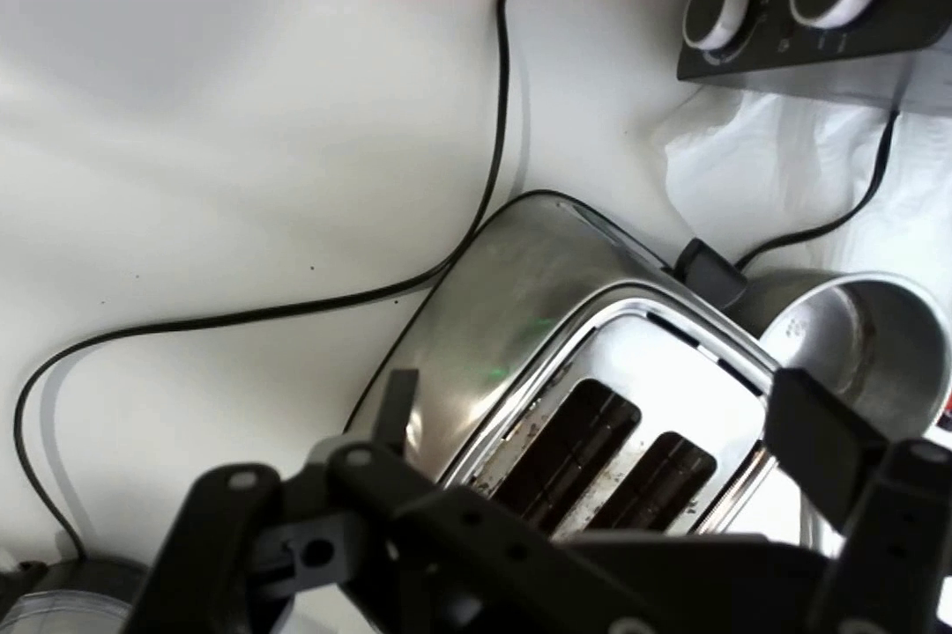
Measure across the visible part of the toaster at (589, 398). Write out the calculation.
Physical size ≈ 21.8 cm
Endpoints: (430, 293), (744, 502)
Apparent size = √((744 − 430)² + (502 − 293)²) = 377 px
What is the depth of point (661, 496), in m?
0.33
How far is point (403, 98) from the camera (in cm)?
41.4
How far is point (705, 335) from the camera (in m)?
0.29
